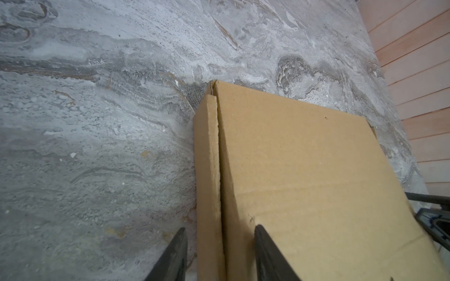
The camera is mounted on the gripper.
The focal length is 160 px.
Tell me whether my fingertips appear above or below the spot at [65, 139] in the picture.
The fingertips appear below the spot at [65, 139] in the picture.
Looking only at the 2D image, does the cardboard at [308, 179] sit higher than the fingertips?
Yes.
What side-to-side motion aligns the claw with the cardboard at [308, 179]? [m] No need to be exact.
0.08 meters to the right, roughly.
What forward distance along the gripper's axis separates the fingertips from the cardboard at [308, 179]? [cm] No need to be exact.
Looks like 5 centimeters.
